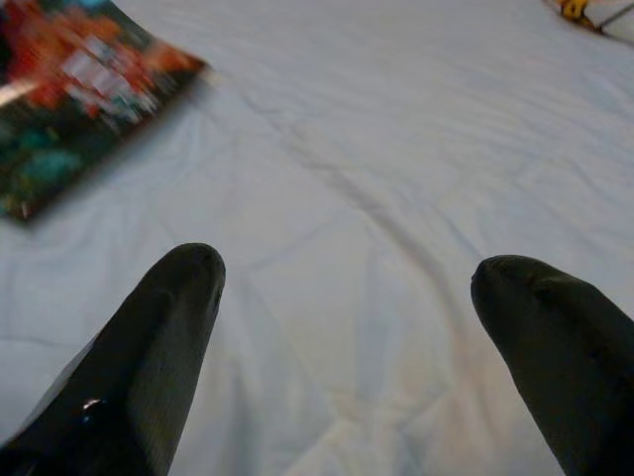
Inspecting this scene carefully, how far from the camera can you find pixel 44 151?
0.262 m

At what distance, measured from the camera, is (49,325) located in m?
0.199

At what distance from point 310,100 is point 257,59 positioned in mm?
94

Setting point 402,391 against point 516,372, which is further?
point 402,391

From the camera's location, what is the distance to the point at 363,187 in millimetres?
287

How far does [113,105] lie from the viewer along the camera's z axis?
29.2 centimetres

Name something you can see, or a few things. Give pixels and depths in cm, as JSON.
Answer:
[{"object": "book", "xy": [69, 99], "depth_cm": 28.6}]

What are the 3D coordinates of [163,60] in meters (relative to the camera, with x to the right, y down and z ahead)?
(-0.125, -0.142, 0.326)

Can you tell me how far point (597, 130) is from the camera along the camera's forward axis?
14.65 inches

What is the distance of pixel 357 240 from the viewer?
0.252m

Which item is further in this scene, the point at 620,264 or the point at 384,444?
the point at 620,264

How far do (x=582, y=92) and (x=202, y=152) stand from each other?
401mm

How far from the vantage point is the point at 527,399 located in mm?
84

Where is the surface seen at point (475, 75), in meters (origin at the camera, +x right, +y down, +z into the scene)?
(0.174, -0.173, 0.433)

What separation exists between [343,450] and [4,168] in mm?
261

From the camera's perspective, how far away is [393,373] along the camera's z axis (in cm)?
20.2

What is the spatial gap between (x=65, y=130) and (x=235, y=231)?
0.143 m

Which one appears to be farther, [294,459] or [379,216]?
[379,216]
